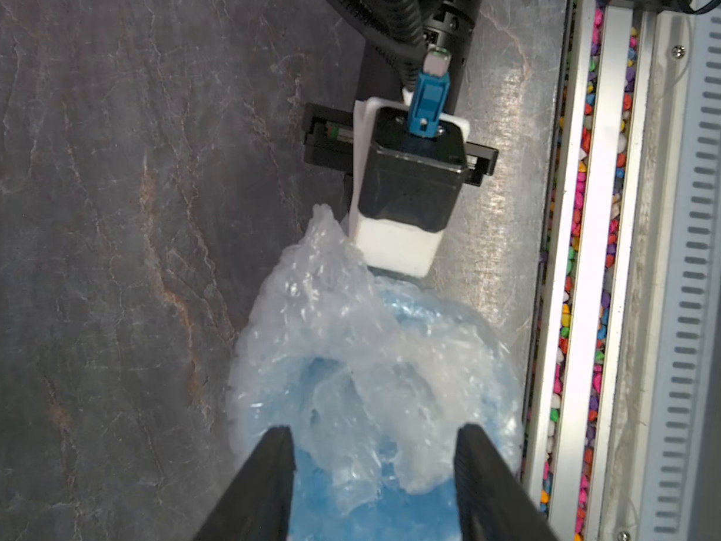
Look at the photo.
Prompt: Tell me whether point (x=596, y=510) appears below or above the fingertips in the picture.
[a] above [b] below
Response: [b] below

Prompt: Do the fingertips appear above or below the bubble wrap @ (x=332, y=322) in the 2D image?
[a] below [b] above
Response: [a] below

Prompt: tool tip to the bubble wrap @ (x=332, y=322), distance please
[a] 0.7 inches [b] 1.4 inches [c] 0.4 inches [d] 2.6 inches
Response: [b] 1.4 inches

